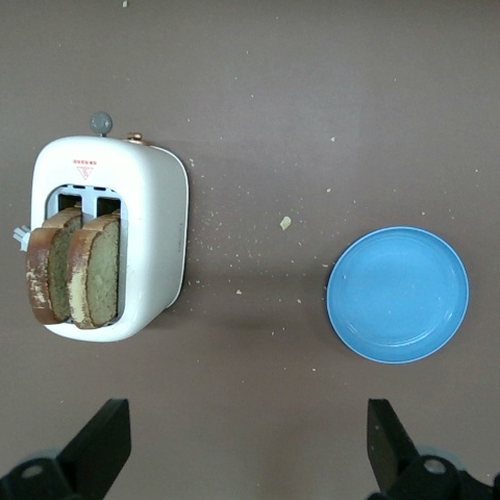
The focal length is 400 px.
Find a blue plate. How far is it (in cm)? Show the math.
Position in the image: (397, 294)
Opposite edges: (326, 295), (469, 295)
Span in the image = 469 − 326 = 143 px
True span ≈ 20.0 cm
Distance = focal length × true span ÷ span in the image = 400 × 20.0 ÷ 143 = 55.9 cm
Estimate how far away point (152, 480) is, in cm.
64.7
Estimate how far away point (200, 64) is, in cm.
54.1
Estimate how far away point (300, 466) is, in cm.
63.5
